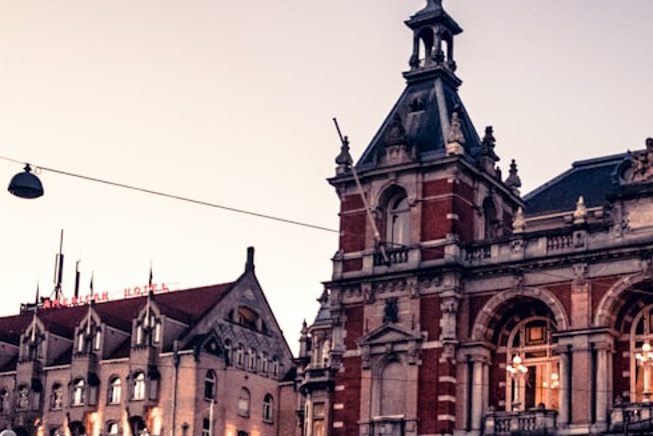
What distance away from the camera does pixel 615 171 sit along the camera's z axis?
51.7 metres

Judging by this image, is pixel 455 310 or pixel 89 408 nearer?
pixel 455 310

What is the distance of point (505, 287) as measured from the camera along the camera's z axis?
156ft

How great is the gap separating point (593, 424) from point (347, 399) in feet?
33.9

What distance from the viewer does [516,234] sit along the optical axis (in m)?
48.0

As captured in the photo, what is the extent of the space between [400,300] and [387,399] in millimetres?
3785

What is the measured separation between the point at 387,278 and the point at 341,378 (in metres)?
4.28

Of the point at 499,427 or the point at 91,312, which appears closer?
the point at 499,427

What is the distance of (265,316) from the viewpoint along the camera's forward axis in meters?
78.6

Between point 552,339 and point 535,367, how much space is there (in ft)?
4.17

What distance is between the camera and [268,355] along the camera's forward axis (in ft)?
252

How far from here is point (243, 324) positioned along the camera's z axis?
75948 millimetres

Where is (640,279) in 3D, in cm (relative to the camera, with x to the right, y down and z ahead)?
(1088, 212, 4426)

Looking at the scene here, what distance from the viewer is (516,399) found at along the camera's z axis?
47.4 metres

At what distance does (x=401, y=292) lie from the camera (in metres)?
49.3

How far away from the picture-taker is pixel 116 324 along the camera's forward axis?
75681 mm

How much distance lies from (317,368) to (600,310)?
66.3ft

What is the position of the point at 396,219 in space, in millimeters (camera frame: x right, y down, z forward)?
(2775, 57, 51288)

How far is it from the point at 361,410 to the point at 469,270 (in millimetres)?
6721

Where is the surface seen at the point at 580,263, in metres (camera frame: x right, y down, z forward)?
(9.05, 1.61, 45.68)

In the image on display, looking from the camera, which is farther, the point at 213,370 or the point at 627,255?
the point at 213,370
